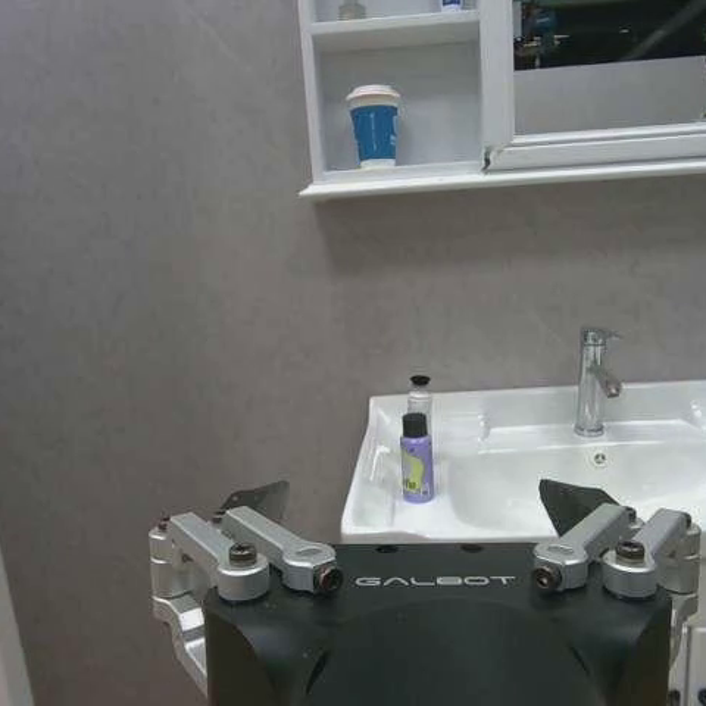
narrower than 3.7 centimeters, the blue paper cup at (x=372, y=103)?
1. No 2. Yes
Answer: 1. No
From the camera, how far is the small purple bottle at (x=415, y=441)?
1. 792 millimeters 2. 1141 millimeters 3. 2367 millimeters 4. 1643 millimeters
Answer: 1. 792 millimeters
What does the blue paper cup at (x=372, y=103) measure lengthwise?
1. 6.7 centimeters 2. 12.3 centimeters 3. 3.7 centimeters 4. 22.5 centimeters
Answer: 2. 12.3 centimeters
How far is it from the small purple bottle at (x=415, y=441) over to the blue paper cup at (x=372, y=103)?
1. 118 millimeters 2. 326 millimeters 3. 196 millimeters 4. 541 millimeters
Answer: 4. 541 millimeters
